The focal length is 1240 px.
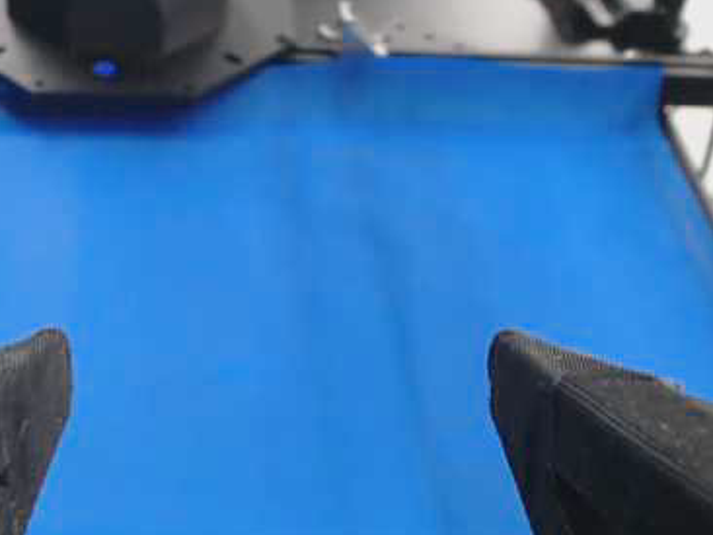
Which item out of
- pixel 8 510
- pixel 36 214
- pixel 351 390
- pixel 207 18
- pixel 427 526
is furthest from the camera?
pixel 207 18

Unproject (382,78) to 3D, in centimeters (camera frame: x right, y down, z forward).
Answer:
(1.5, -10.6, 70.7)

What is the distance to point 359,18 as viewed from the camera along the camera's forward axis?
792mm

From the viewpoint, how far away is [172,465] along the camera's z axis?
0.503 meters

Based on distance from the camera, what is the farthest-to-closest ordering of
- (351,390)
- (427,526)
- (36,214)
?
(36,214) > (351,390) > (427,526)

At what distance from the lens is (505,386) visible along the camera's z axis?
15.9cm

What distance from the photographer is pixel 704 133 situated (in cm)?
74.1

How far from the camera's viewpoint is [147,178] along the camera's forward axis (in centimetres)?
63.9

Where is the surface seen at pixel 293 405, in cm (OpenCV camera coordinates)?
(-2.7, 6.0, 53.6)

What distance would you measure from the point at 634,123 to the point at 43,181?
1.110 ft

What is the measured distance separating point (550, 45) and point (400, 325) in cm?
28.6

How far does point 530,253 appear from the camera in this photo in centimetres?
63.4

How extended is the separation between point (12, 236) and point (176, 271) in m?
0.082

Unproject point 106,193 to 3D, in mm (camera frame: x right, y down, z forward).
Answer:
(-127, -38, 626)

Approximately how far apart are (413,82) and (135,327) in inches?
9.46

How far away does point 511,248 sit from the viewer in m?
0.635

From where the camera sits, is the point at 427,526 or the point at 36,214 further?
the point at 36,214

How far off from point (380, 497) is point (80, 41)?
314 mm

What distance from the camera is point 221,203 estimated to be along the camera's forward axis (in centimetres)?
63.2

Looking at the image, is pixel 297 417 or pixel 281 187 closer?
pixel 297 417

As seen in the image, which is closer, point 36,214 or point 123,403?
point 123,403

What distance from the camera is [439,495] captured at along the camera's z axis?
0.511 m

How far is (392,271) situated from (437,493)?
13.5cm
